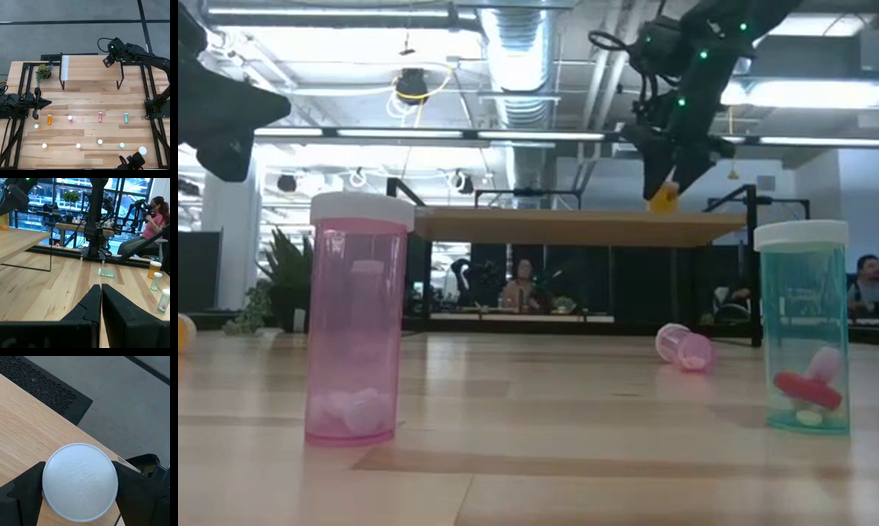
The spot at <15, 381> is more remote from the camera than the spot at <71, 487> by 20 inches.
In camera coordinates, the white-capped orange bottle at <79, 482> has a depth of 3 inches.
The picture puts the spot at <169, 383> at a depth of 62 inches.
